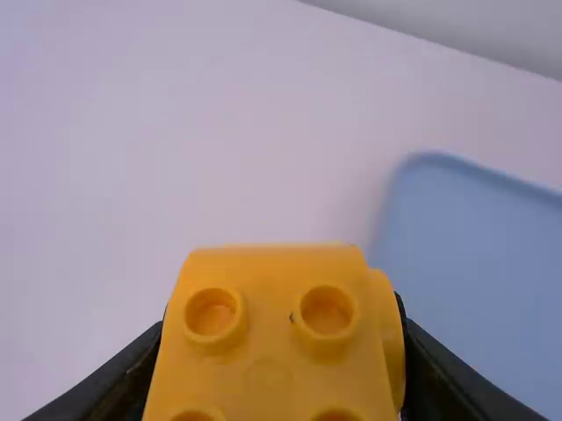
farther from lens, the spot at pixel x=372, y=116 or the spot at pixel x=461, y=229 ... spot at pixel x=372, y=116
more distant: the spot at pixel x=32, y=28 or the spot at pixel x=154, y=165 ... spot at pixel x=32, y=28
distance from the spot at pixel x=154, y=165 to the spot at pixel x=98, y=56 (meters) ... 0.12
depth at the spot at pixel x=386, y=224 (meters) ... 0.23
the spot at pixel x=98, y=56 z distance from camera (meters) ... 0.28
